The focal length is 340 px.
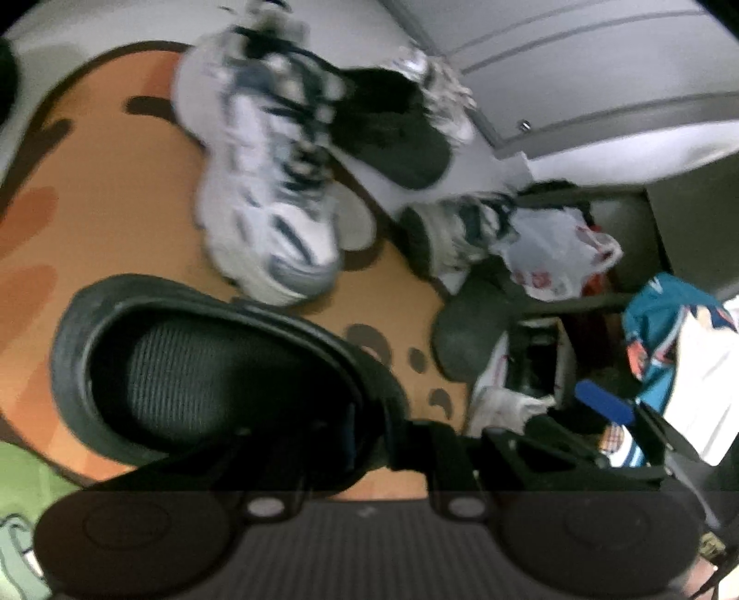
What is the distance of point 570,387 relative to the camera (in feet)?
2.082

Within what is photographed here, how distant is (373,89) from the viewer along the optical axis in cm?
33.4

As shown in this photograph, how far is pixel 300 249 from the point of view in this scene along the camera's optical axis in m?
0.222

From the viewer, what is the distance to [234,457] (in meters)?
0.078

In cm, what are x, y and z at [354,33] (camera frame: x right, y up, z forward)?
(-2.2, 47.8, 40.4)

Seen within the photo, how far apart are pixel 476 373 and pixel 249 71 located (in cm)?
40.1

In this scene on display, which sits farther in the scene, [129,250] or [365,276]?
[365,276]

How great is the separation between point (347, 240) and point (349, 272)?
1.37 inches

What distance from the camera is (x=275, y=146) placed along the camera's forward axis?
18.5 centimetres

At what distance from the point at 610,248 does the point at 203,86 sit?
0.682 m

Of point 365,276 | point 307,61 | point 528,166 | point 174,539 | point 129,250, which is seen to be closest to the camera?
point 174,539

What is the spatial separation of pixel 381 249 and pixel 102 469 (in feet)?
1.151

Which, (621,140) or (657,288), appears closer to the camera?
(657,288)

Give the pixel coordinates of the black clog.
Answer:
(197, 369)

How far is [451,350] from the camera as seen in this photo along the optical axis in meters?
0.405

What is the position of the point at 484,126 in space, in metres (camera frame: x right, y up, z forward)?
(0.273, 0.473, 0.677)

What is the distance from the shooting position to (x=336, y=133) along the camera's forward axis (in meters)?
0.326

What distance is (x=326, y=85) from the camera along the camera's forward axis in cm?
18.9
